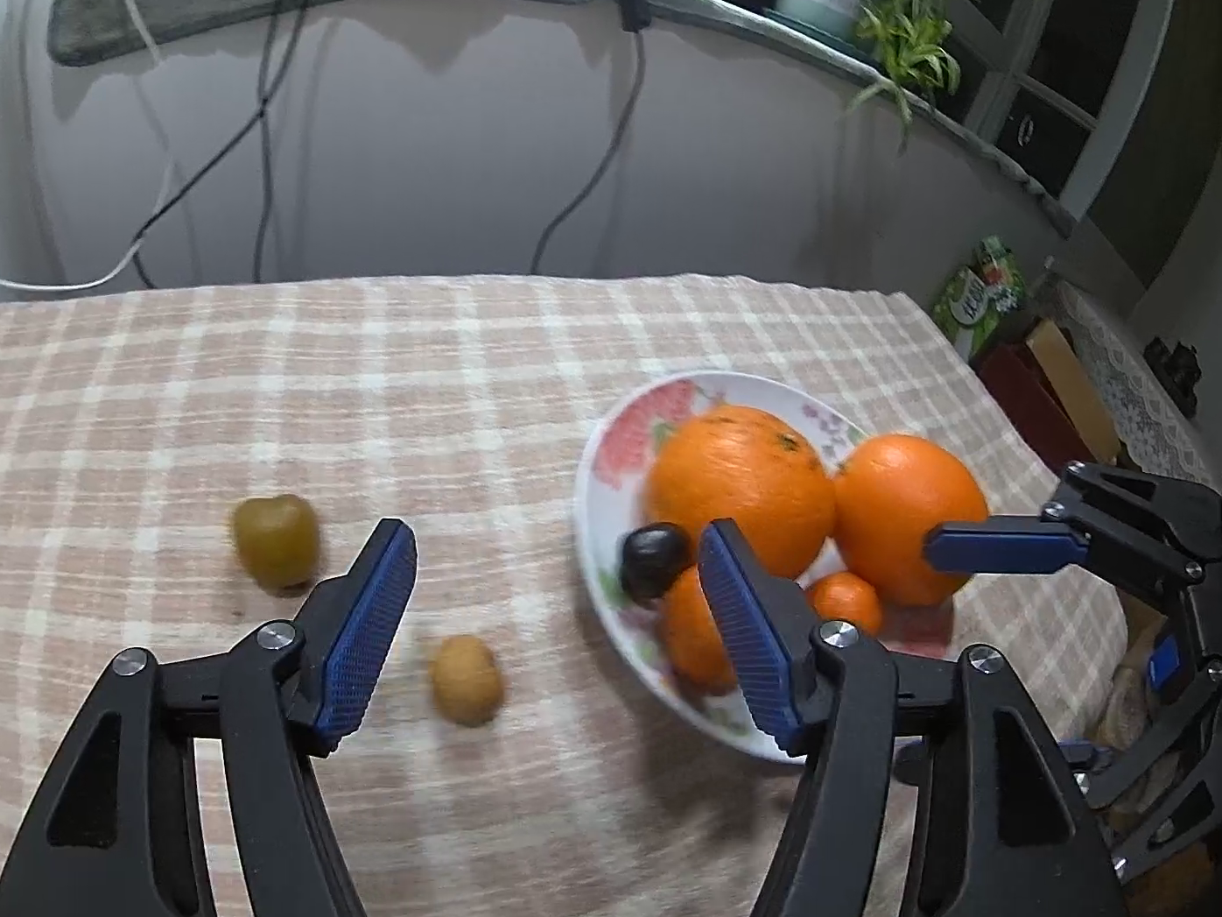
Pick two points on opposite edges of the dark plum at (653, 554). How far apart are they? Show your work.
True size ≈ 2.6 cm
Edge pixels: (622, 591), (677, 527)
Size in the image = √((677 − 622)² + (591 − 527)²) = 84 px
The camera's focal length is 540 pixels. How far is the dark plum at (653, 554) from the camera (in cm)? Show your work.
Depth = focal length × true size / size in the image = 540 × 2.6 / 84 = 16.7 cm
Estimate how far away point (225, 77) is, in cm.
28.9
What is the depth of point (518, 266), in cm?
50.0
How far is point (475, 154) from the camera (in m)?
0.405
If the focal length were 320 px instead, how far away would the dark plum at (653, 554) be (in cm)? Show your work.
Depth = focal length × true size / size in the image = 320 × 2.6 / 84 = 9.9 cm
